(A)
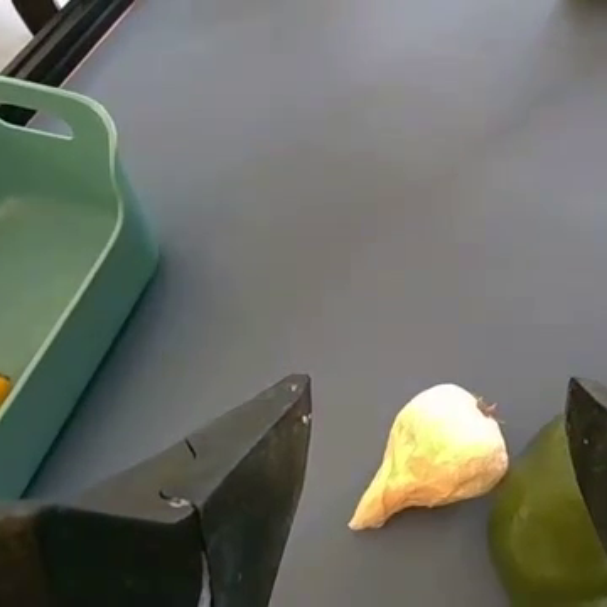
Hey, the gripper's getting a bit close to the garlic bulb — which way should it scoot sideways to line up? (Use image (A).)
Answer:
right
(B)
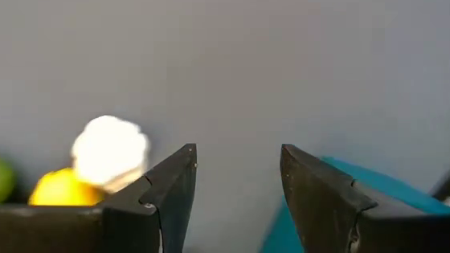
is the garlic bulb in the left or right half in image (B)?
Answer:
left
